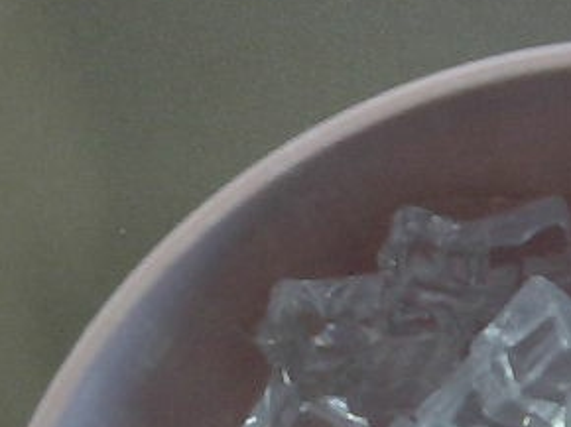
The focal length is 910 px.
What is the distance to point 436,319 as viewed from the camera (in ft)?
0.578

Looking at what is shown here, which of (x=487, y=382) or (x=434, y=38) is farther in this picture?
(x=434, y=38)

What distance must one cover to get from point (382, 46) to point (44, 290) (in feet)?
0.345

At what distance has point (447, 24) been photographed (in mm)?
227

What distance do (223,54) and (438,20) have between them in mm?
54

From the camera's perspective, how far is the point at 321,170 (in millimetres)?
137

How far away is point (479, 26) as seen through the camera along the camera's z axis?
0.741 ft

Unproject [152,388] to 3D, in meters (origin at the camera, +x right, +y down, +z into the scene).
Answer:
(-0.023, 0.030, 0.156)

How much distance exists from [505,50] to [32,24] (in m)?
0.118

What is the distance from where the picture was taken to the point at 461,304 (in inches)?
6.92

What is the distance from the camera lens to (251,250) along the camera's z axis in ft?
0.492

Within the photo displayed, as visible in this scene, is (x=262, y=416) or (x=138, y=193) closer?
(x=262, y=416)

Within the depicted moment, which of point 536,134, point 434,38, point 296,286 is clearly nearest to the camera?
point 536,134

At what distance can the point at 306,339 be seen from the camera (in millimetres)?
177

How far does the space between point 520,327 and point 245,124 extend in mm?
97

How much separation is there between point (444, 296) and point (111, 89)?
0.108 m

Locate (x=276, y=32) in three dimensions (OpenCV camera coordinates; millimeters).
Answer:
(-2, -45, 234)

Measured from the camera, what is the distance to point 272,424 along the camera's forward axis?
181 mm

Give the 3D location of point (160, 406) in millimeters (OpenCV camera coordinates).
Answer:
(-22, 34, 162)

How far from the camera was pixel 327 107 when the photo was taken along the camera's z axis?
23.1 centimetres

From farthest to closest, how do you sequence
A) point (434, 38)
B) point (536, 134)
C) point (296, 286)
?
point (434, 38)
point (296, 286)
point (536, 134)

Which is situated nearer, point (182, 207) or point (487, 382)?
point (487, 382)

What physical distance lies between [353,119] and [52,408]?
0.060m
